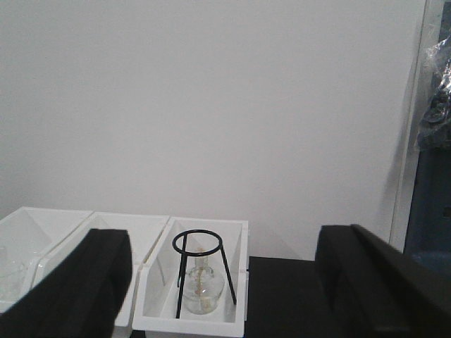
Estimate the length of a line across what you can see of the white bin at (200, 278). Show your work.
Actual size ≈ 15.3 cm
Endpoints: (140, 276), (246, 281)
Size in the image = √((246 − 140)² + (281 − 276)²) = 106 px
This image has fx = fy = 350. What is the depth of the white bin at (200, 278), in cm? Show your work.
Distance = focal length × actual size ÷ size in the image = 350 × 15.3 ÷ 106 = 50.5 cm
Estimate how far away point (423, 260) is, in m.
0.668
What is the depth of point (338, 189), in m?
0.708
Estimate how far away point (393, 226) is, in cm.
71.1
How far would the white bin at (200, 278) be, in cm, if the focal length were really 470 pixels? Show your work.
Distance = focal length × actual size ÷ size in the image = 470 × 15.3 ÷ 106 = 67.8 cm
